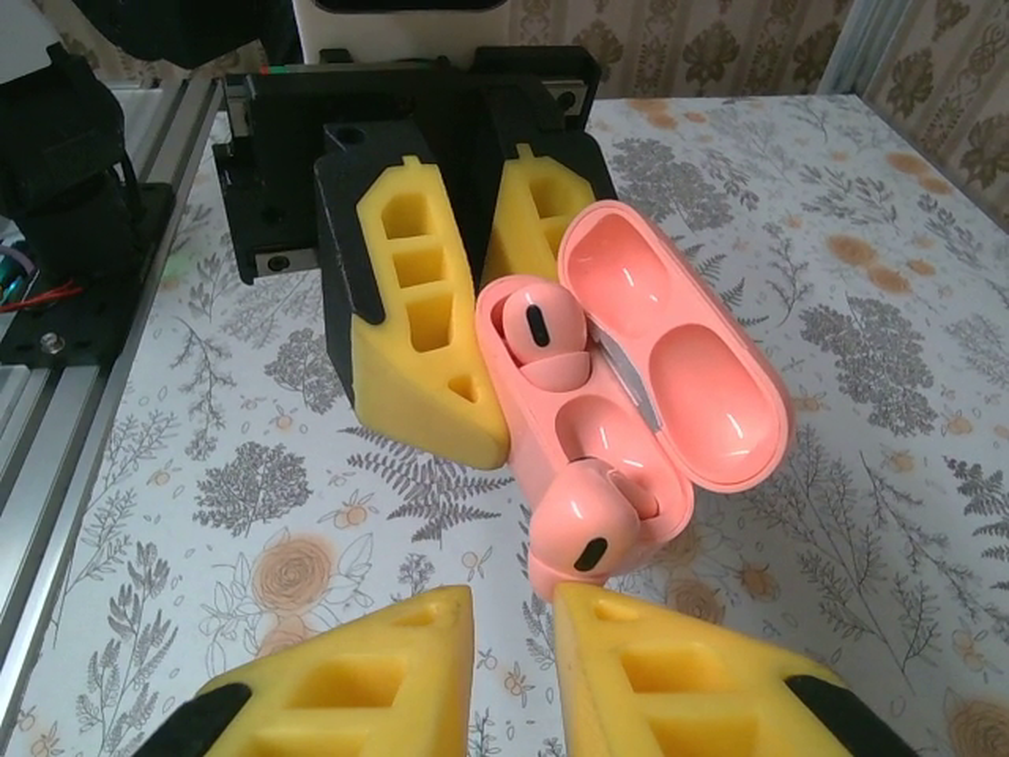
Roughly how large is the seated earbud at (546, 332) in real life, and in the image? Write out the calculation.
Physical size: about 1.9 cm
Edges: (531, 286), (565, 389)
Apparent size = sqrt((565 - 531)^2 + (389 - 286)^2) = 108 px
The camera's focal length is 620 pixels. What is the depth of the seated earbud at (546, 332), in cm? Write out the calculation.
Depth = focal length * physical size / apparent size = 620 * 1.9 / 108 = 10.9 cm
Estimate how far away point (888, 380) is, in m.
0.416
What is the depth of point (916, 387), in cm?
41.3
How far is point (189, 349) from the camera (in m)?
0.408
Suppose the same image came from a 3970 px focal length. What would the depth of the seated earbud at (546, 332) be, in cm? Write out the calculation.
Depth = focal length * physical size / apparent size = 3970 * 1.9 / 108 = 69.8 cm
